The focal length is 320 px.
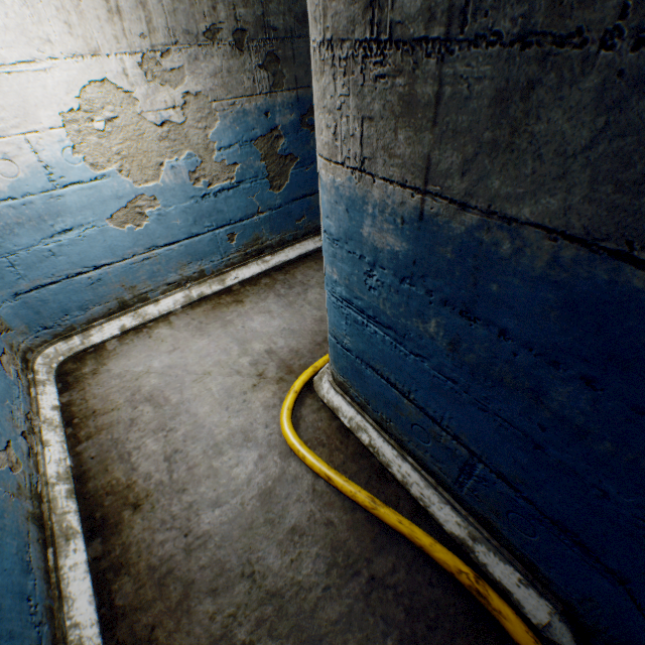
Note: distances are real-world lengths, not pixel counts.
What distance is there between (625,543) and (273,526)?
1.48 metres

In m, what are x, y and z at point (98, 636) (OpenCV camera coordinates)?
(-0.99, 1.39, 1.42)

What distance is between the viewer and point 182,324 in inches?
119

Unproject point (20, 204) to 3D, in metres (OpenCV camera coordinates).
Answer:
(-2.03, -0.80, 2.17)

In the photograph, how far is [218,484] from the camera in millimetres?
1929

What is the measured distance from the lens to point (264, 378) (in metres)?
2.50

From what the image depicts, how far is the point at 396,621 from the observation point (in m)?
1.44

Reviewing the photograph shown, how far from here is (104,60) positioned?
6.79 ft

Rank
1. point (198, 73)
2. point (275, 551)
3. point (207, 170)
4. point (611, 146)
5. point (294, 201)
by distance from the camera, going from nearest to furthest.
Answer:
point (611, 146), point (275, 551), point (198, 73), point (207, 170), point (294, 201)

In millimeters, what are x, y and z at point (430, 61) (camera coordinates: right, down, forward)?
(266, -639, 791)

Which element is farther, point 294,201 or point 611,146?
point 294,201

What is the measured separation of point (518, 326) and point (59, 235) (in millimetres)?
2969

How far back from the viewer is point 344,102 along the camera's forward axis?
1.06m

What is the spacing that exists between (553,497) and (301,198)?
327cm

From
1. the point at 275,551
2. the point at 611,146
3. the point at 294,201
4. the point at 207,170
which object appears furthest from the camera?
the point at 294,201

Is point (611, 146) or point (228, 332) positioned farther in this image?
point (228, 332)

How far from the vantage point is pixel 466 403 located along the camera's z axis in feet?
4.08

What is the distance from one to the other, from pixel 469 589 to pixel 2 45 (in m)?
3.69

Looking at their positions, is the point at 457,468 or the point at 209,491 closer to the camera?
the point at 457,468

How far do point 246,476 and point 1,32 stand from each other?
285 cm

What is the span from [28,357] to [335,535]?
2.67 metres

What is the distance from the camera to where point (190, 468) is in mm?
2010

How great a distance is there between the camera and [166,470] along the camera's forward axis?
2008mm
